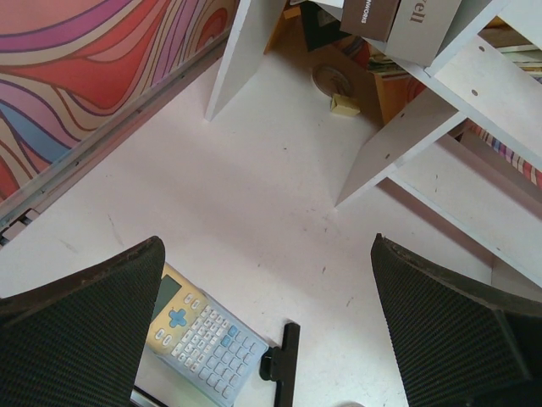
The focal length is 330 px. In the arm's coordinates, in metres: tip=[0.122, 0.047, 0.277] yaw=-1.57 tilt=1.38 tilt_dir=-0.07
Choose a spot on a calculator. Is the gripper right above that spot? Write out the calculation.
Calculator: pixel (195, 334)
Spot straight below the gripper: (182, 322)
Error right in the image: about 0.015 m
Error up in the image: about -0.011 m
Image right, in the arm's axes = (cos(yaw), sin(yaw)) = (cos(-1.57), sin(-1.57)) = (0.001, -1.000)
Image up, in the arm's axes = (-sin(yaw), cos(yaw)) = (1.000, 0.001)
Move = error right * image right + error up * image up = 0.015 * (0.001, -1.000) + (-0.011) * (1.000, 0.001) = (-0.011, -0.015) m
New position = tip + move = (0.122, 0.047) + (-0.011, -0.015) = (0.111, 0.032) m
Length of the move = sqrt((-0.011)^2 + (-0.015)^2) = 0.019 m
Lined up (within 0.02 m)? 0.019 < 0.02, so yes
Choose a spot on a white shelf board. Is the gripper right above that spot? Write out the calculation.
White shelf board: pixel (446, 177)
Spot straight below the gripper: (182, 322)
Error right in the image: about 0.323 m
Error up in the image: about 0.195 m
Image right, in the arm's axes = (cos(yaw), sin(yaw)) = (cos(-1.57), sin(-1.57)) = (0.001, -1.000)
Image up, in the arm's axes = (-sin(yaw), cos(yaw)) = (1.000, 0.001)
Move = error right * image right + error up * image up = 0.323 * (0.001, -1.000) + 0.195 * (1.000, 0.001) = (0.195, -0.323) m
New position = tip + move = (0.122, 0.047) + (0.195, -0.323) = (0.317, -0.276) m
Length of the move = sqrt(0.195^2 + (-0.323)^2) = 0.377 m
Lined up (within 0.02 m)? 0.377 >= 0.02, so no
